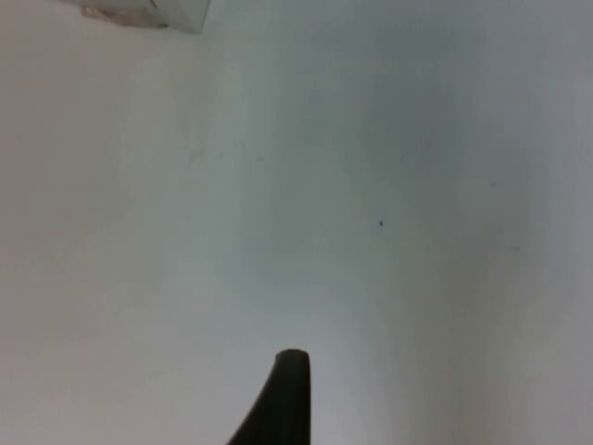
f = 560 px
3D dist the spot at (447, 50) to the spot at (360, 403) (cm) = 19.8
estimated 3D distance, the spot at (550, 134) to the spot at (437, 210) (cm) = 7.2
camera-to-spot at (360, 403) distance (cm) = 30.5
distance the spot at (18, 428) to the spot at (402, 105) (cm) = 28.1
